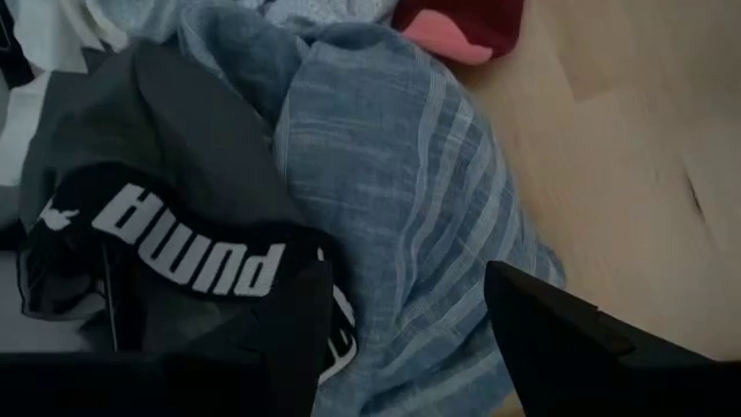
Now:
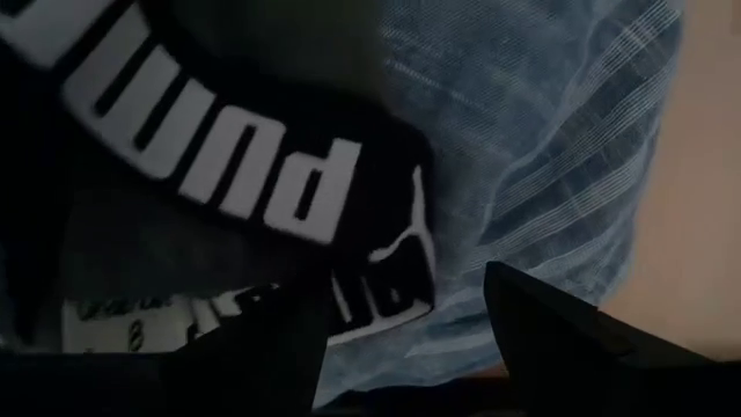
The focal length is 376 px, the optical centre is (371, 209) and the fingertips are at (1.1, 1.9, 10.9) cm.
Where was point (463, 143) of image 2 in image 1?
[355, 230]
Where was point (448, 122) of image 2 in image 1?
[344, 221]
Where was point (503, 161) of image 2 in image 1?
[383, 233]
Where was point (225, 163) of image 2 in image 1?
[216, 270]
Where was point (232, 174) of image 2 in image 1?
[219, 274]
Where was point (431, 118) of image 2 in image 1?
[335, 223]
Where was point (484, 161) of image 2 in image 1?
[370, 236]
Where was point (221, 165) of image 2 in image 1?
[214, 271]
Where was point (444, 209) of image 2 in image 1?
[358, 272]
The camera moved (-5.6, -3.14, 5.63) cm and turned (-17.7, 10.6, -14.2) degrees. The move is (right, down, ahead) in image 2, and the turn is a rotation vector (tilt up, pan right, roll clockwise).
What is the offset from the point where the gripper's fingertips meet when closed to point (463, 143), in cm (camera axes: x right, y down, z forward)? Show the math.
Match in image 1: (355, 230)
Lens distortion: small
With the camera's turn undone = (355, 230) rotated by (17.7, -10.6, 14.2) degrees = (292, 98)
Parallax in x = 292 - 463 = -171 px
Pixels from centre = 292 - 371 = -79 px
Depth = (focal length × move right - pixels from centre × move ahead) / parallax = (376 × (-5.6) - (-79) × 5.63) / (-171) = (-2105.6 - (-444.77)) / (-171) = -1660.83 / (-171) = 9.7 cm
Right of the camera = (x - centre x) × depth / focal length = (463 - 371) × 9.7 / 376 = 2.4 cm
Down from the camera = (y - centre y) × depth / focal length = (143 - 209) × 9.7 / 376 = -1.7 cm
Offset = (right, down, depth) - fingertips = (2.4, -1.7, 9.7) - (1.1, 1.9, 10.9) = (1.3, -3.6, -1.2) cm
Between the fingers? no
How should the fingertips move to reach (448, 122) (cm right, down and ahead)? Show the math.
Match in image 1: (344, 221)
Lens distortion: small
With the camera's turn undone = (344, 221) rotated by (17.7, -10.6, 14.2) degrees = (283, 85)
Parallax in x = 283 - 448 = -165 px
Pixels from centre = 283 - 371 = -88 px
Depth = (focal length × move right - pixels from centre × move ahead) / parallax = (376 × (-5.6) - (-88) × 5.63) / (-165) = (-2105.6 - (-495.44)) / (-165) = -1610.16 / (-165) = 9.8 cm
Right of the camera = (x - centre x) × depth / focal length = (448 - 371) × 9.8 / 376 = 2.0 cm
Down from the camera = (y - centre y) × depth / focal length = (122 - 209) × 9.8 / 376 = -2.3 cm
Offset = (right, down, depth) - fingertips = (2.0, -2.3, 9.8) - (1.1, 1.9, 10.9) = (0.9, -4.2, -1.1) cm
Between the fingers? no
